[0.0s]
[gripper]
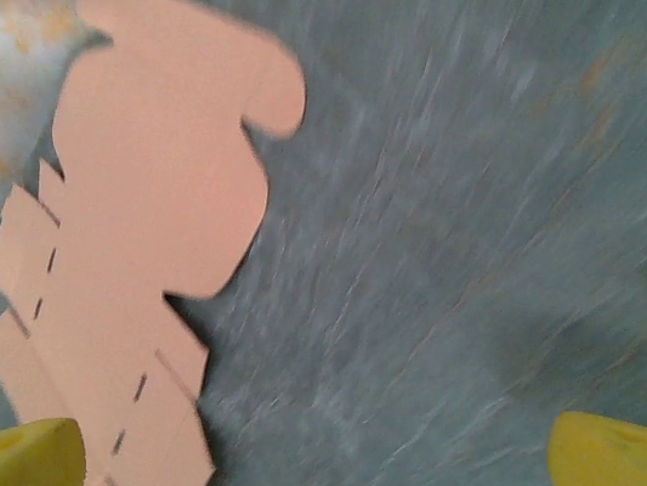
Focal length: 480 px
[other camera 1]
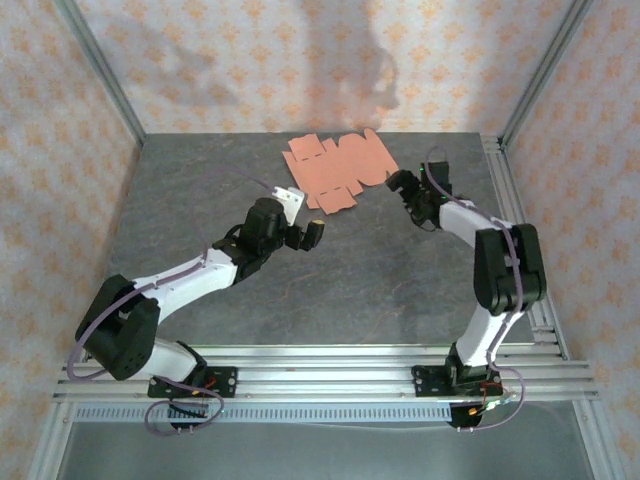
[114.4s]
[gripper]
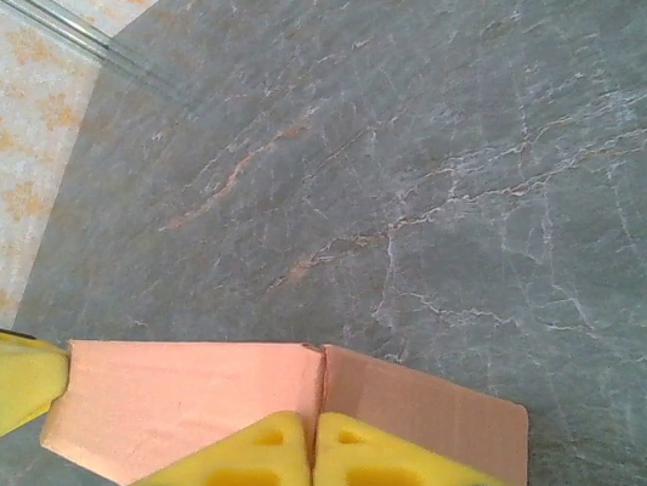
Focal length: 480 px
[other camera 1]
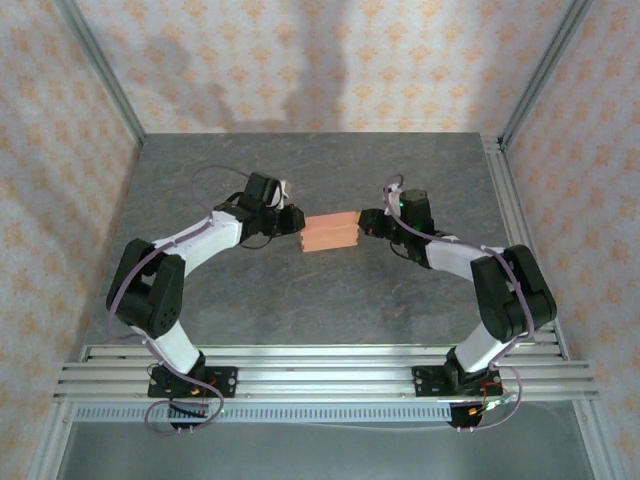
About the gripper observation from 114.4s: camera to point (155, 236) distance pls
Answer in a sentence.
The z-distance from the camera to point (155, 236) is 400mm.
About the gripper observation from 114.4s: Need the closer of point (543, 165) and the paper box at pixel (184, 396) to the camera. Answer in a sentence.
Between point (543, 165) and the paper box at pixel (184, 396), the one closer to the camera is the paper box at pixel (184, 396).
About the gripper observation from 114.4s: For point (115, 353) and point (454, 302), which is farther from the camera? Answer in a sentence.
Depth comparison of point (115, 353) and point (454, 302): the farther is point (454, 302).
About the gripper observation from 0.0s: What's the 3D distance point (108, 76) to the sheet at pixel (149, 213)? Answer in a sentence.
In the real scene, point (108, 76) and the sheet at pixel (149, 213) are separated by 104mm, point to point.
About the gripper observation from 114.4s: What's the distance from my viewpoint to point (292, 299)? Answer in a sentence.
Along the camera's viewing axis, point (292, 299) is 258mm out.
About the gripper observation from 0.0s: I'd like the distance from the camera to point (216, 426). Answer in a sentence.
Point (216, 426) sits 238mm from the camera.
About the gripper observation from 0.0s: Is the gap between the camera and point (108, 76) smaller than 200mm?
no
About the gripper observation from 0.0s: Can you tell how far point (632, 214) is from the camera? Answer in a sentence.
From where the picture was taken, point (632, 214) is about 136mm away.
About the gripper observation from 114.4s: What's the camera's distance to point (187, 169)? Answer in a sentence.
The depth of point (187, 169) is 396mm.
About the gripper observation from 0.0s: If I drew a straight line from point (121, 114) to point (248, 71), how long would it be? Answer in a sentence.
Between point (121, 114) and point (248, 71), the distance is 114mm.
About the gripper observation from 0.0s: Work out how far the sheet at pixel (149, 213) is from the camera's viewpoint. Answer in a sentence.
The depth of the sheet at pixel (149, 213) is 279mm.
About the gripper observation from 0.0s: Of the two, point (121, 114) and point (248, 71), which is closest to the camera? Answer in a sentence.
Of point (248, 71) and point (121, 114), the one nearer the lens is point (248, 71).
